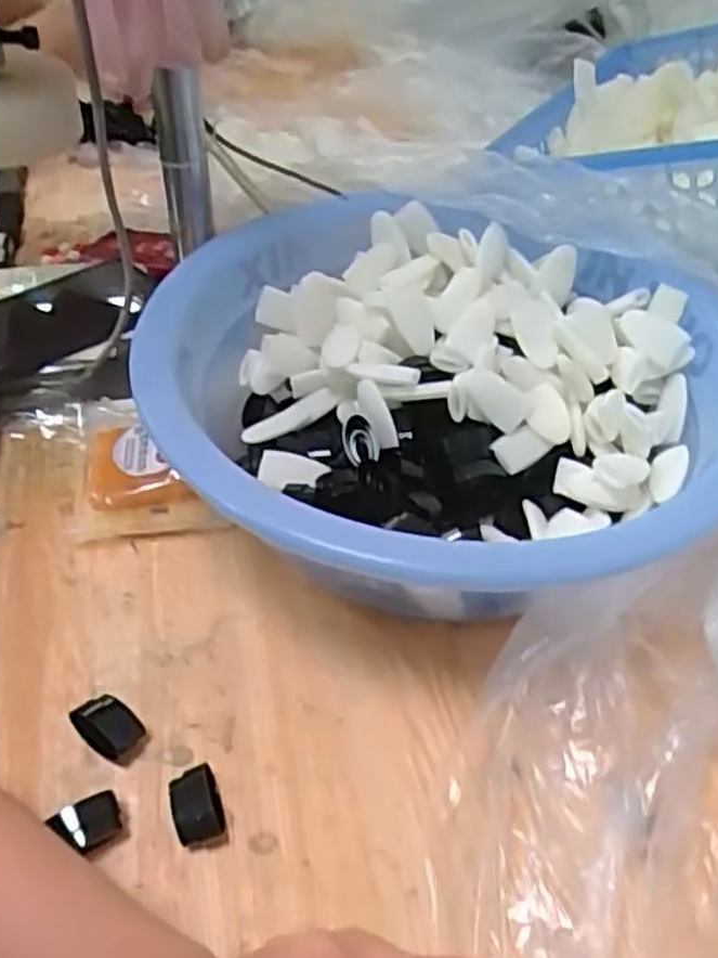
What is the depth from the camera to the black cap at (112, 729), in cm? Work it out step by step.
Edge pixels: (83, 703), (133, 757)
True size parallel to the image plane ≈ 3.5 cm
Size in pixels = √((133 - 83)² + (757 - 703)²) = 74 px
Focal length ≈ 840 px
Depth = focal length × true size / size in pixels = 840 × 3.5 / 74 = 39.7 cm
